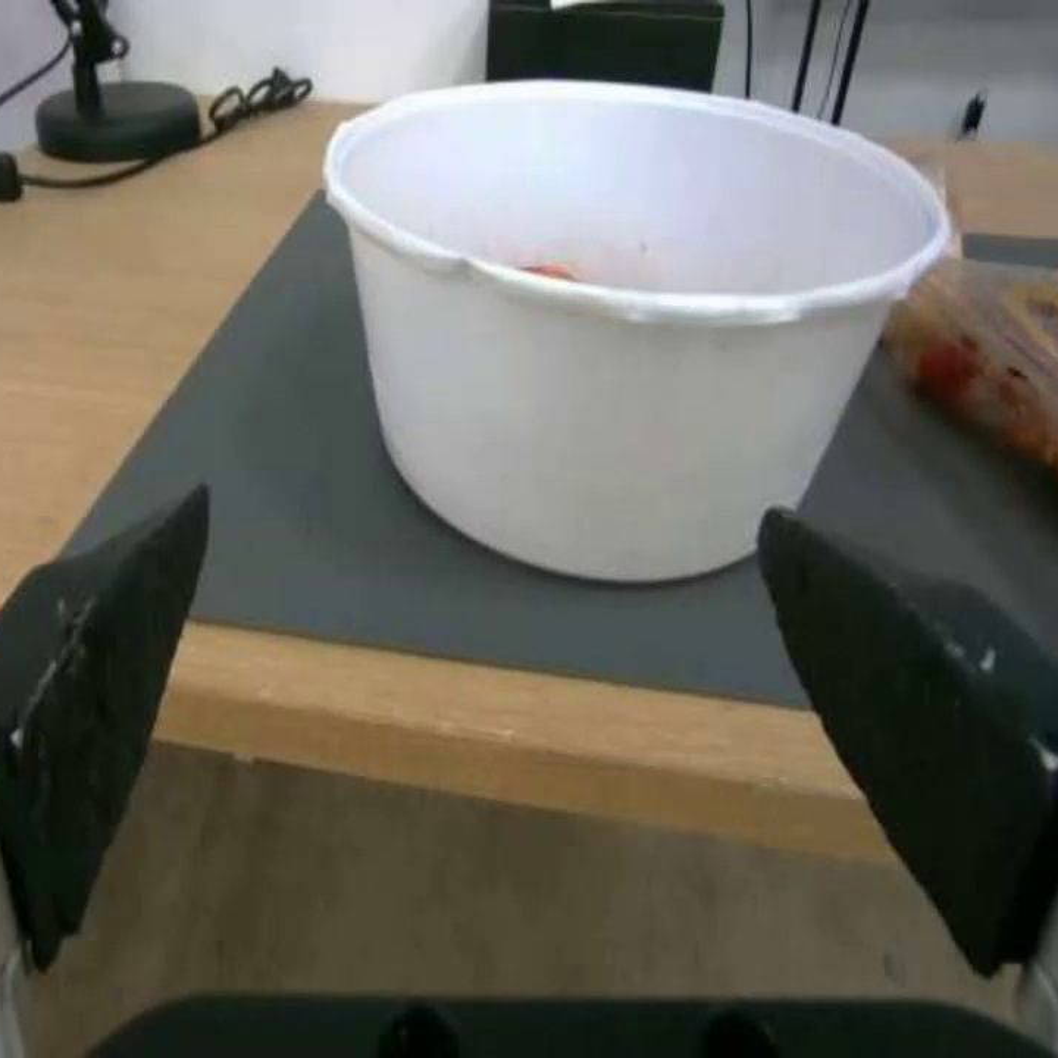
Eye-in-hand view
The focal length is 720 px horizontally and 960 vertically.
[request] Judging by the image, how wide do you think the white bowl at pixel (x=632, y=315) is? Answer in m. Format: JSON
[reply] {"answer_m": 0.170}
